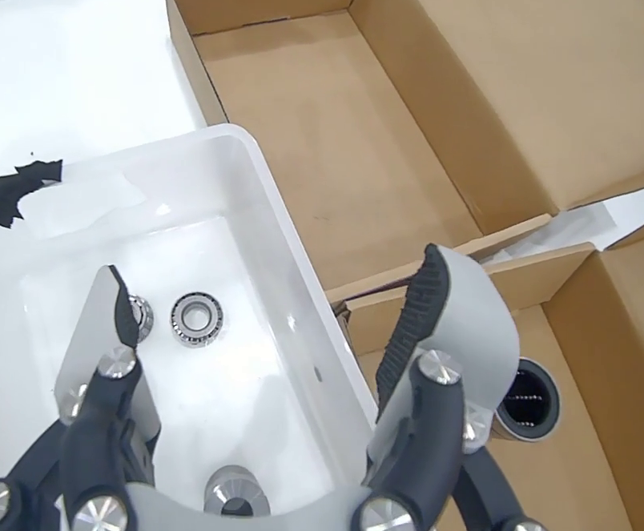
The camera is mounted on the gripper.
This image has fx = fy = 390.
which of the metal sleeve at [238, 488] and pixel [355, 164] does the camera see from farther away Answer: pixel [355, 164]
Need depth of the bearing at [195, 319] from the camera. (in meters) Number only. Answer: 0.274
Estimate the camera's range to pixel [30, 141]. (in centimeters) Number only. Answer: 29.1
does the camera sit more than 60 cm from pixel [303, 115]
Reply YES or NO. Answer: NO.
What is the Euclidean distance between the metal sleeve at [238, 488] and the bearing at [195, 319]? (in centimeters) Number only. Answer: 11.8
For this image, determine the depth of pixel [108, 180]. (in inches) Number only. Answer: 8.5
